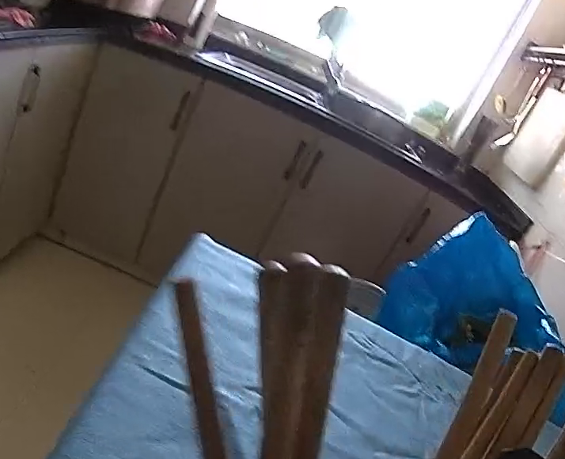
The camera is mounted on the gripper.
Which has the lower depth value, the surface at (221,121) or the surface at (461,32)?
the surface at (221,121)
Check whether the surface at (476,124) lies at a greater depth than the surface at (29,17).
yes
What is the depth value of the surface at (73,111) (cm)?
roughly 141cm
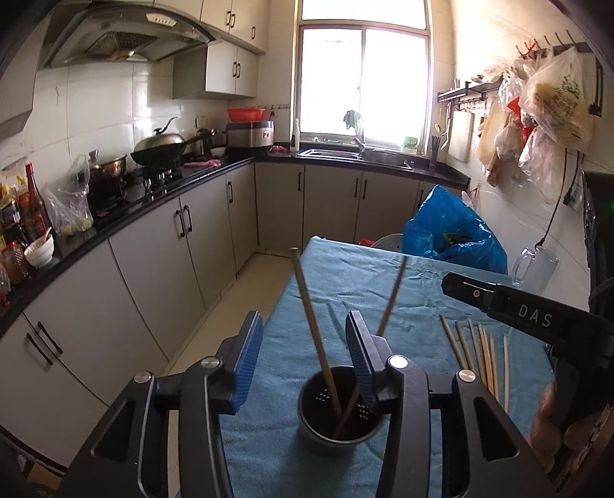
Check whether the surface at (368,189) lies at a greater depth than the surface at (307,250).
yes
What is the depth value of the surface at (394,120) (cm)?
roughly 164cm
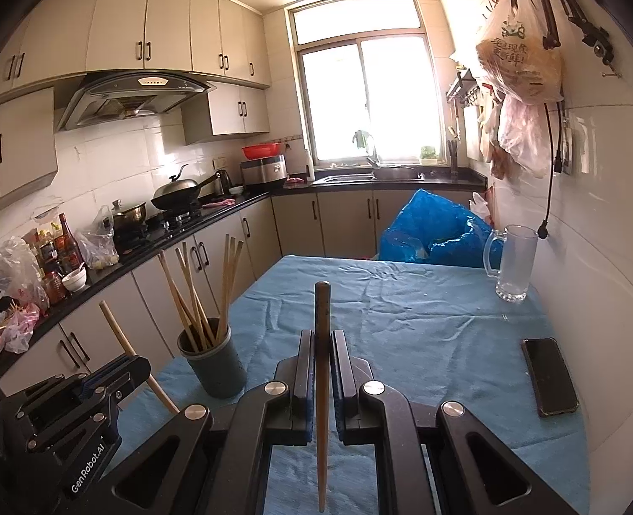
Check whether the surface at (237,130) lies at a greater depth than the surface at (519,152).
yes
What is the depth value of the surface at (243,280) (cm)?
roughly 156cm
